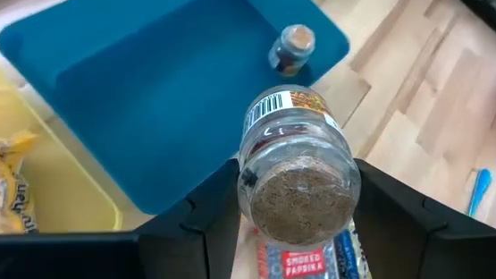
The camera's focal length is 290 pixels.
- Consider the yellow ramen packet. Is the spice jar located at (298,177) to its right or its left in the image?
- right
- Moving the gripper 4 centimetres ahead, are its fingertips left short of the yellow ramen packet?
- yes
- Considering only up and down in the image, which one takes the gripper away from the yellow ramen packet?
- up
